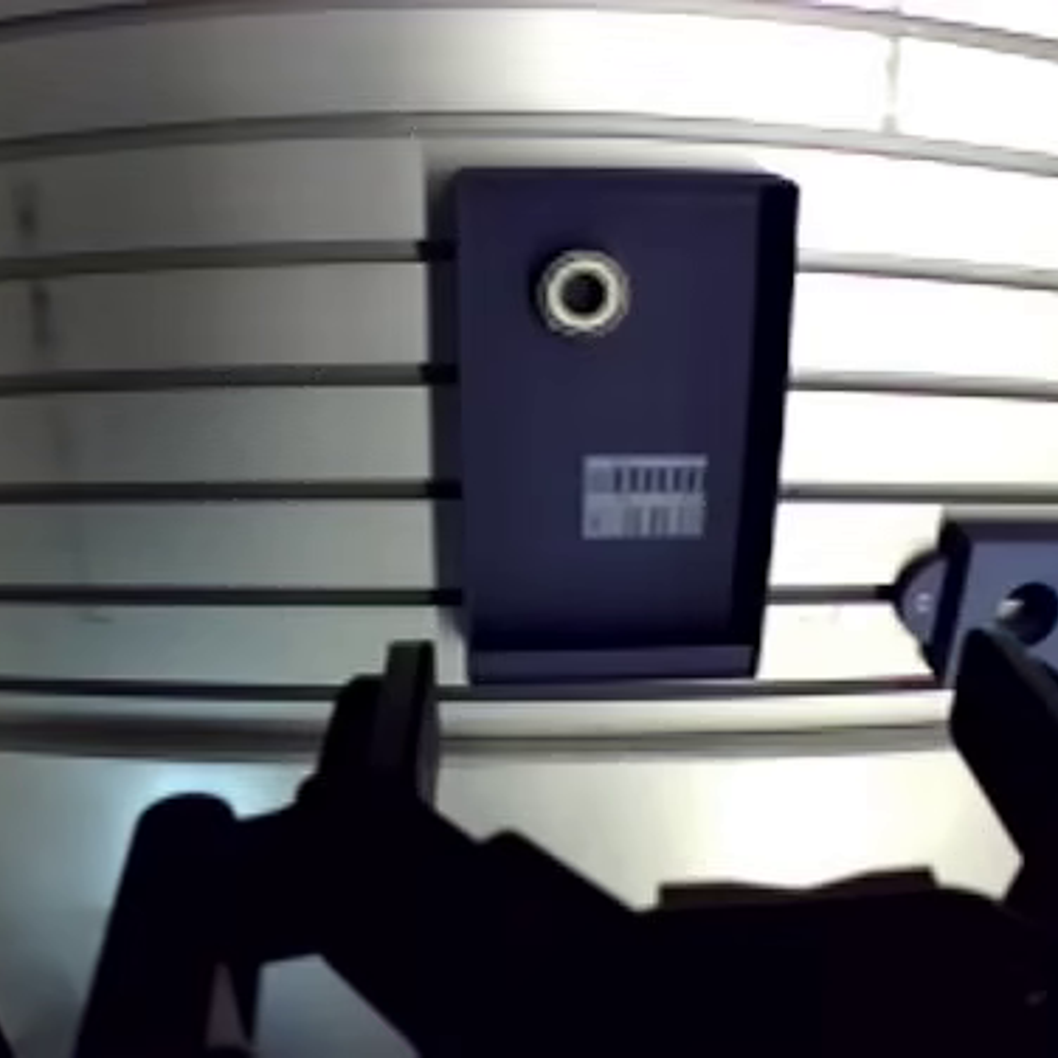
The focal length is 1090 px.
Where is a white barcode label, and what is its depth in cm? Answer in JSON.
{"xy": [645, 491], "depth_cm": 44.4}
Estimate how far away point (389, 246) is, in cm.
41.1
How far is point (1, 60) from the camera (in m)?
0.364
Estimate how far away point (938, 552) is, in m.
0.463
